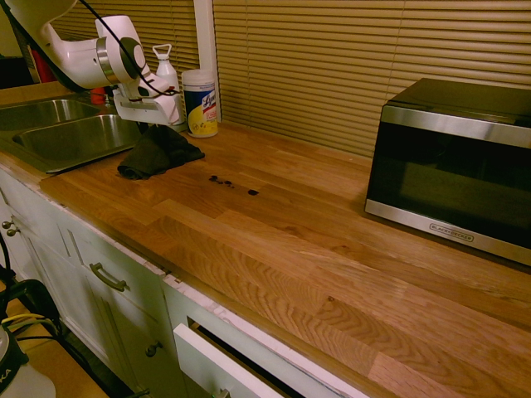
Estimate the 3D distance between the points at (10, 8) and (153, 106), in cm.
33.9
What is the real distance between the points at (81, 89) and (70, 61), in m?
0.065
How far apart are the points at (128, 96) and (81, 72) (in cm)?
13.8
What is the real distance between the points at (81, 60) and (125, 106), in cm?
21.4
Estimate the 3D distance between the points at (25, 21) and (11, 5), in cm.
2.7
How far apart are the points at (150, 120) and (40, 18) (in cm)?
35.3
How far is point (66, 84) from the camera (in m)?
0.689
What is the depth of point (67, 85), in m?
0.692
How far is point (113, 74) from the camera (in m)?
0.688
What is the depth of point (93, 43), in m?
0.672
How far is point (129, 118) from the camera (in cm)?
90.2
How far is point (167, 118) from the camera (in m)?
0.819
